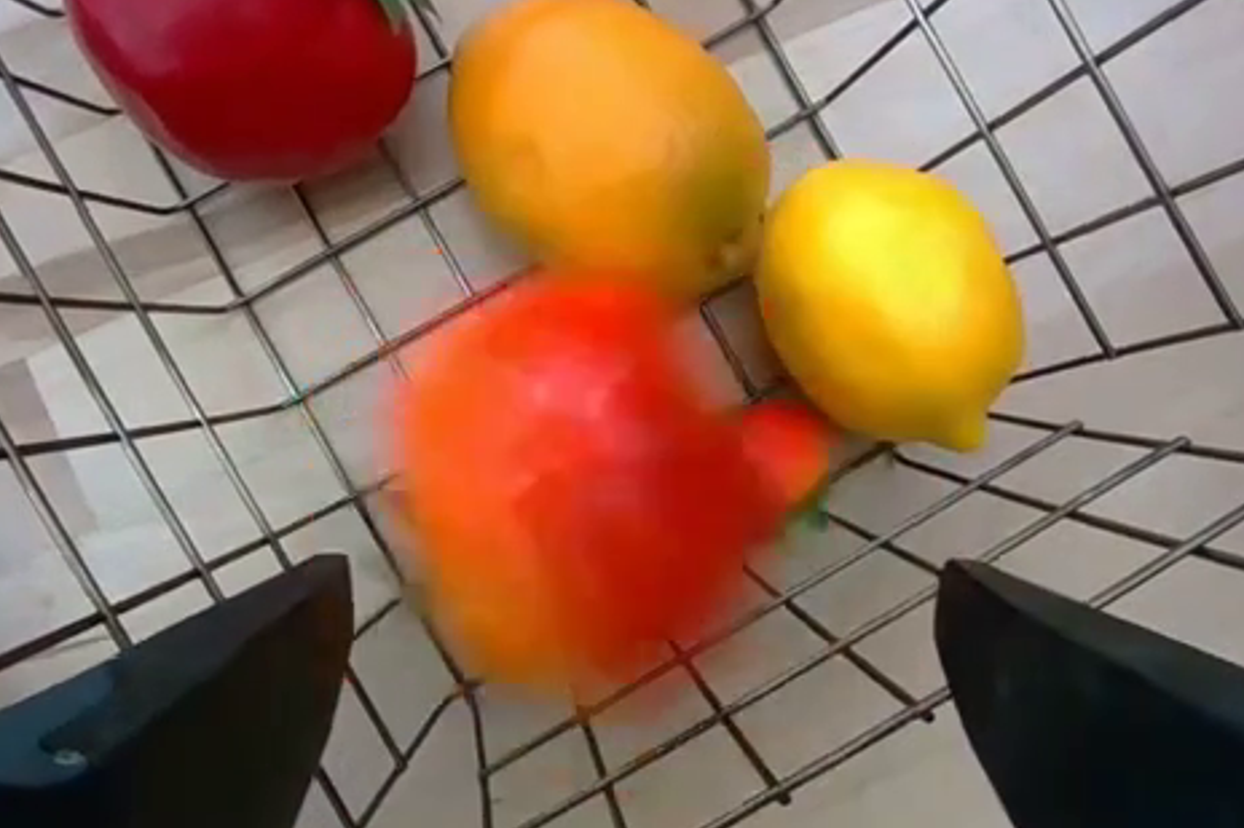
### Please check if the yellow lemon seen at [891, 304]'s width goes beyond 0.12 meters. Write 1 for yes and 0 for no.
0

### Checking: how far is the blurred red-orange fruit seen at [583, 478] from the yellow lemon seen at [891, 304]?
In the real scene, the blurred red-orange fruit seen at [583, 478] and the yellow lemon seen at [891, 304] are separated by 0.076 meters, point to point.

### distance from camera to the red tomato seen at [250, 52]?
The estimated depth of the red tomato seen at [250, 52] from the camera is 0.164 meters.

